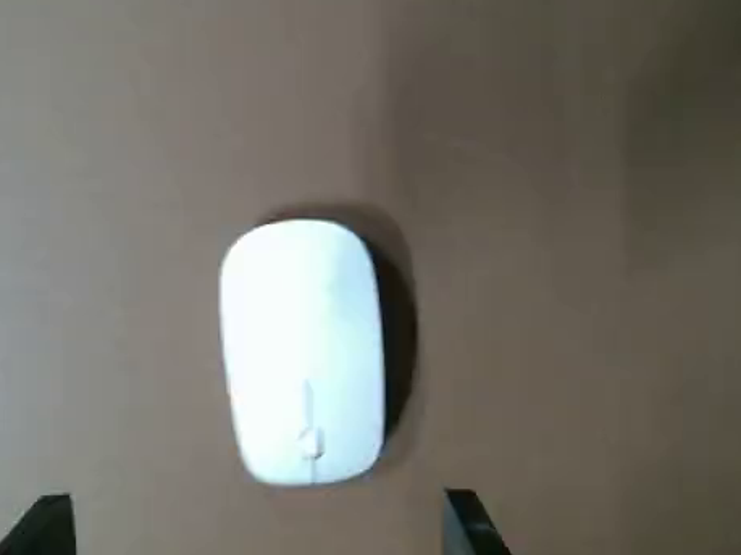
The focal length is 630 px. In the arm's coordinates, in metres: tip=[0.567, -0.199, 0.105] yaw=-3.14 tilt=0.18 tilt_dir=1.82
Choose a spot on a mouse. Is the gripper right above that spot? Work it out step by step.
Mouse: pixel (301, 307)
Spot straight below the gripper: (265, 361)
Offset right in the picture ≈ 0.014 m
Offset up in the picture ≈ 0.021 m
Picture right, in the arm's axes = (cos(yaw), sin(yaw)) = (cos(-3.14), sin(-3.14)) = (-1.000, -0.002)
Picture up, in the arm's axes = (-sin(yaw), cos(yaw)) = (0.002, -1.000)
Move = offset right × picture right + offset up × picture up = 0.014 × (-1.000, -0.002) + 0.021 × (0.002, -1.000) = (-0.014, -0.021) m
Target = tip + move = (0.567, -0.199) + (-0.014, -0.021) = (0.553, -0.220) m
Length of the move = √((-0.014)² + (-0.021)²) = 0.025 m
Lined up (within 0.02 m)? 0.025 ≥ 0.02, so no
